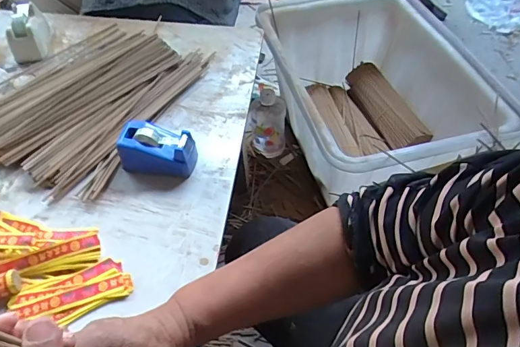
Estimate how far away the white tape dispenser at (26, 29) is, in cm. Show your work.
Edge pixels: (28, 2), (28, 63)
Physical span ≈ 11.1 cm
Apparent span = 63 - 2 = 61 px
Focal length ≈ 410 px
Depth = focal length × physical span / apparent span = 410 × 11.1 / 61 = 74.6 cm
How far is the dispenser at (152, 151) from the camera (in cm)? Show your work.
Edge pixels: (116, 144), (197, 153)
Physical span ≈ 11.4 cm
Apparent span = √((197 - 116)² + (153 - 144)²) = 81 px
Depth = focal length × physical span / apparent span = 410 × 11.4 / 81 = 57.7 cm
